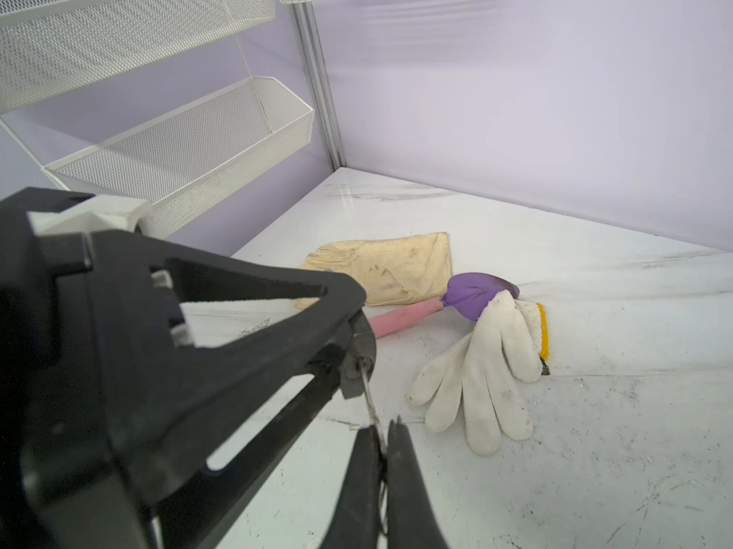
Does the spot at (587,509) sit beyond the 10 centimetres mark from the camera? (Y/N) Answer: Y
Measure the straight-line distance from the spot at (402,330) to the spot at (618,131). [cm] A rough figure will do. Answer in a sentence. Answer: The spot at (618,131) lies at a distance from the spot at (402,330) of about 39 centimetres.
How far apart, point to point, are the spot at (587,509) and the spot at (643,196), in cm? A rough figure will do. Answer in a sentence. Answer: The Euclidean distance from the spot at (587,509) to the spot at (643,196) measures 40 centimetres.
